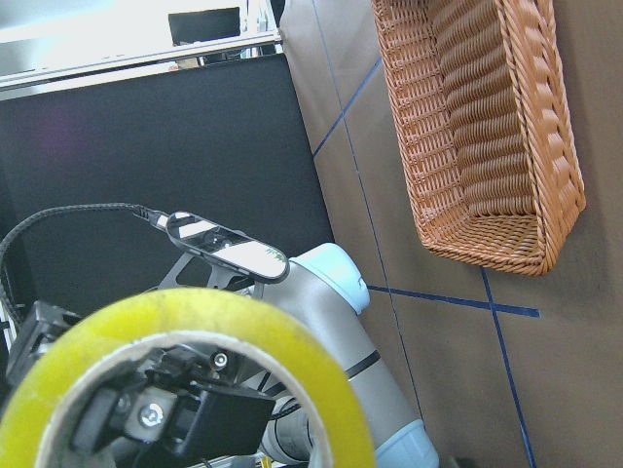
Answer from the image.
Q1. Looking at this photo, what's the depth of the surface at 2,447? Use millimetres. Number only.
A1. 171

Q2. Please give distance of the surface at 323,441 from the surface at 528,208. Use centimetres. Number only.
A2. 35.6

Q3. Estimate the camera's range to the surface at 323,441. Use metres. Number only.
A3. 0.183

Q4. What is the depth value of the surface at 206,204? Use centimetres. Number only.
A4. 135.1

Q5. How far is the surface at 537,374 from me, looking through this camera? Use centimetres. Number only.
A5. 52.4

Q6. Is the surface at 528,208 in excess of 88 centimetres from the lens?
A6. No

